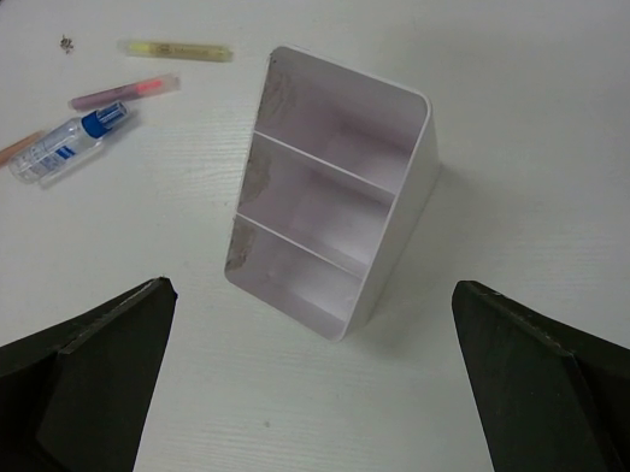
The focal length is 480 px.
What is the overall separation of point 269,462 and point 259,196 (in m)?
0.212

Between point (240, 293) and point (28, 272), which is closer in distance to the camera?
point (240, 293)

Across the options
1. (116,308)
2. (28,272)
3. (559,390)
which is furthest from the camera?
(28,272)

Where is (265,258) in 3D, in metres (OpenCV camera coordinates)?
(-0.038, 0.017, 0.363)

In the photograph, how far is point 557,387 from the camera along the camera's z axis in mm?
85

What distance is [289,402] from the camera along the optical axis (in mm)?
372

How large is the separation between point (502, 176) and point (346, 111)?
0.398ft

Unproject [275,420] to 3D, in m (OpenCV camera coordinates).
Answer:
(-0.031, 0.144, 0.374)

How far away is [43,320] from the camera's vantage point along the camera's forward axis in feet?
1.487

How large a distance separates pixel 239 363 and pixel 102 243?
0.571 feet

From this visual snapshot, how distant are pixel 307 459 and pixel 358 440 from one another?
0.043 metres

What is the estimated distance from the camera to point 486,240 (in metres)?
0.336

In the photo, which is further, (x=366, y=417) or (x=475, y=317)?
(x=366, y=417)

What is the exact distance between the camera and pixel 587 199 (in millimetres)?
318

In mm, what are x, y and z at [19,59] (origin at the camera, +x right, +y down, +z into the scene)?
(-315, -188, 492)

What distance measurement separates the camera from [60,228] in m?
0.456

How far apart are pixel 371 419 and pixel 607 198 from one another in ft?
0.737

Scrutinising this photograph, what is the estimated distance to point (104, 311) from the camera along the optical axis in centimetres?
11.2

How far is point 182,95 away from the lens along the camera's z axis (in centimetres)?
42.6

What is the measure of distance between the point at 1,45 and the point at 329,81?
439 millimetres

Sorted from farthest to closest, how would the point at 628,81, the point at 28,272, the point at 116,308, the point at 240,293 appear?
the point at 28,272, the point at 240,293, the point at 628,81, the point at 116,308

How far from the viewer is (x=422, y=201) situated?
13.09 inches

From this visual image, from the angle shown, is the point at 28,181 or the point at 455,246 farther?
the point at 28,181
